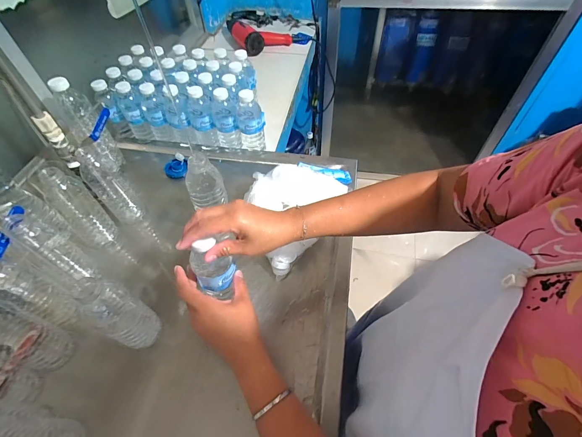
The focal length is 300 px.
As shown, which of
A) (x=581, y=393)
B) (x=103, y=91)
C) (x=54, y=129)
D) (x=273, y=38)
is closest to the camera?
(x=581, y=393)

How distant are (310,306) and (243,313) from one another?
5.93 inches

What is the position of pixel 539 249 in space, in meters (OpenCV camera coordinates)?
(0.187, 0.024, 0.224)

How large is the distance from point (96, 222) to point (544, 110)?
5.749 ft

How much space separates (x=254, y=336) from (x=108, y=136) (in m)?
0.552

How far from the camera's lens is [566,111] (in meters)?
1.308

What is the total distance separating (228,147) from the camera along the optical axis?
28.57 inches

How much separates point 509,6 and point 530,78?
1.113 ft

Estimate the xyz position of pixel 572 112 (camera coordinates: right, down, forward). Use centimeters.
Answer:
(122.6, -46.1, 129.9)

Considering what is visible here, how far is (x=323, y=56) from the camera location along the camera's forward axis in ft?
4.229

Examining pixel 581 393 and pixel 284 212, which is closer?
pixel 581 393

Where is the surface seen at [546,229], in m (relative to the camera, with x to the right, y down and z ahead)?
(0.193, 0.008, 0.224)

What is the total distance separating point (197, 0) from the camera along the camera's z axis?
3.643 ft

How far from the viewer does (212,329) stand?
367 mm

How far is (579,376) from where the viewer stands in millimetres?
158

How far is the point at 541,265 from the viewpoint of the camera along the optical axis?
0.211 meters

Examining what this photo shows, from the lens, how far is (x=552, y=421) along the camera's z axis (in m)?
0.157

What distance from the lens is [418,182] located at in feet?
1.287

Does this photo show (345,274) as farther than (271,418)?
Yes

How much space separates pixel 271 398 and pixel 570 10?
153.9cm

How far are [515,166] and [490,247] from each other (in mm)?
84

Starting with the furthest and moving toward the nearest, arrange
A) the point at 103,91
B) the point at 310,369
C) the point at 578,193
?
the point at 103,91 → the point at 310,369 → the point at 578,193

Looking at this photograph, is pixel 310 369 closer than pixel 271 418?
No
